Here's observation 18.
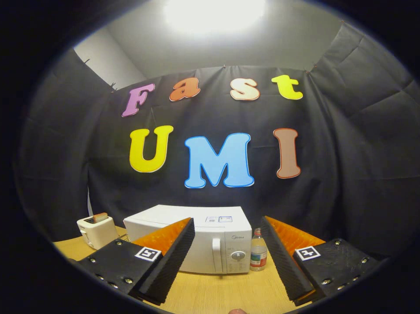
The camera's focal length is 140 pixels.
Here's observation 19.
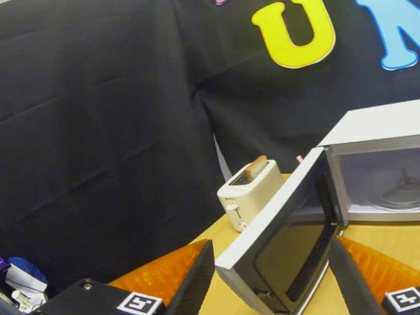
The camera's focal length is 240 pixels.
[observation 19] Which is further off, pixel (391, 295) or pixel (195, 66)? pixel (195, 66)
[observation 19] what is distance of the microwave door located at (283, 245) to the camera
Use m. 0.307m
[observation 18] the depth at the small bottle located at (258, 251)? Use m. 0.319m
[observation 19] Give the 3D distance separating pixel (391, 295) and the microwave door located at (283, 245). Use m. 0.264m
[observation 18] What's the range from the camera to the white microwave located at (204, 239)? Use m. 0.319m
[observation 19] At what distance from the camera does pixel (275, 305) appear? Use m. 0.278m
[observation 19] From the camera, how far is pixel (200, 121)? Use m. 1.173m
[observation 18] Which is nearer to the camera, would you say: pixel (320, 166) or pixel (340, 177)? pixel (340, 177)
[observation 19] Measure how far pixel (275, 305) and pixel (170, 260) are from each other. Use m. 0.258m
